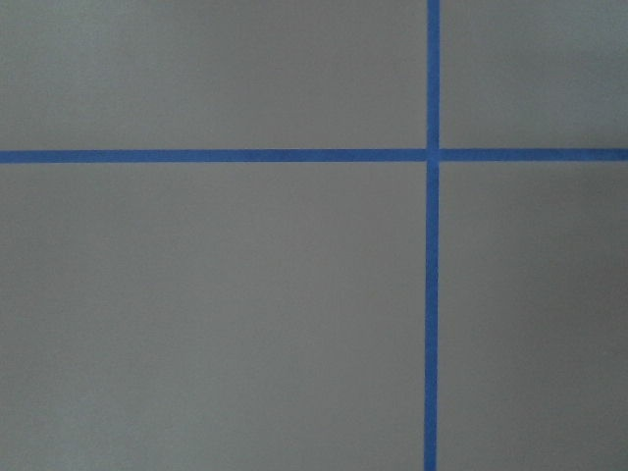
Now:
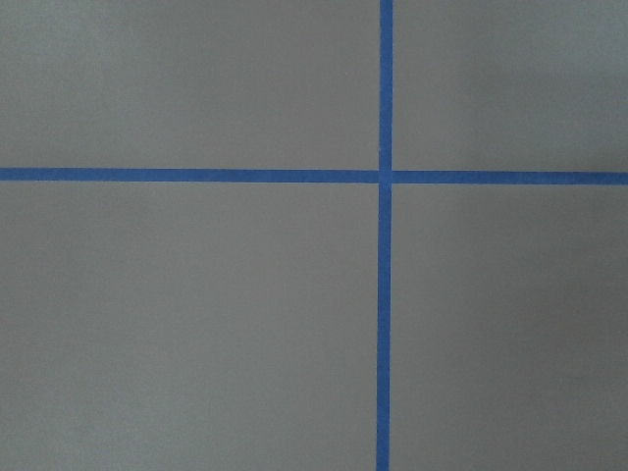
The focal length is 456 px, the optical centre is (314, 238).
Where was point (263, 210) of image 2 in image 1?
[312, 189]
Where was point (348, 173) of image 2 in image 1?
[396, 151]
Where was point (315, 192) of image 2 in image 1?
[363, 171]
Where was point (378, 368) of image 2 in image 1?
[427, 344]
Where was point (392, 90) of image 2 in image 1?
[438, 69]
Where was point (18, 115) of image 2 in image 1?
[66, 96]
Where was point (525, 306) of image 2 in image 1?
[571, 281]
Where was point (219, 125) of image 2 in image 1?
[268, 105]
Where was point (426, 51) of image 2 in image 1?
[472, 30]
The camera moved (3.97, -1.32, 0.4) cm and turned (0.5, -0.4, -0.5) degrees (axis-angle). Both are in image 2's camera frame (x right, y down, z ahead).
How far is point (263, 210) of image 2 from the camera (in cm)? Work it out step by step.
Same point in image 1: (312, 189)
Lens distortion: small
Corrected for the turn = (312, 189) rotated by (-0.5, 0.4, 0.5) degrees = (316, 193)
Shift in x = 316 - 263 = 53 px
Pixels from centre = 316 - 314 = 2 px
Depth = (focal length * move right - pixels from centre * move ahead) / shift = (456 * 3.97 - 2 * 0.4) / 53 = (1810.32 - 0.8) / 53 = 1809.52 / 53 = 34.1 cm
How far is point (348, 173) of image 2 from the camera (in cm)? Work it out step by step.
Same point in image 1: (396, 151)
Lens distortion: small
Corrected for the turn = (396, 151) rotated by (-0.5, 0.4, 0.5) degrees = (400, 156)
Shift in x = 400 - 348 = 52 px
Pixels from centre = 400 - 314 = 86 px
Depth = (focal length * move right - pixels from centre * move ahead) / shift = (456 * 3.97 - 86 * 0.4) / 52 = (1810.32 - 34.4) / 52 = 1775.92 / 52 = 34.2 cm
